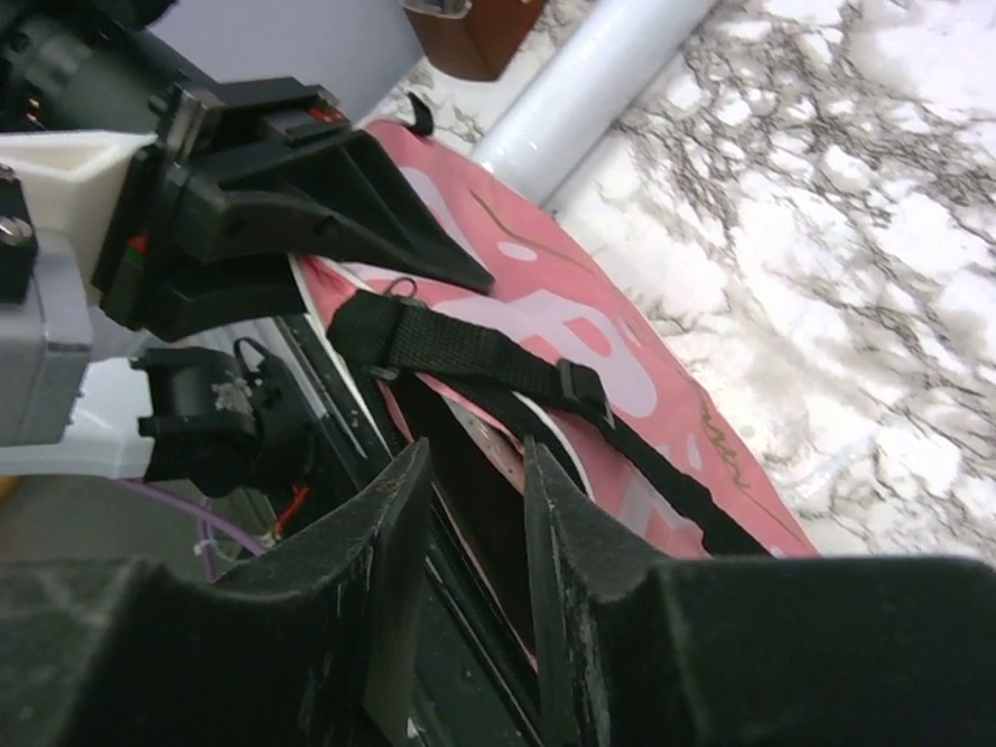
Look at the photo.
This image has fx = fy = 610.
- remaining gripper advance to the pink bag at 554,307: 11 cm
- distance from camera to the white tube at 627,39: 43 cm
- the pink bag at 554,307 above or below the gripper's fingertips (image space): above
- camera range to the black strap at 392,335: 18 cm
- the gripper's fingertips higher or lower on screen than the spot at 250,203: lower
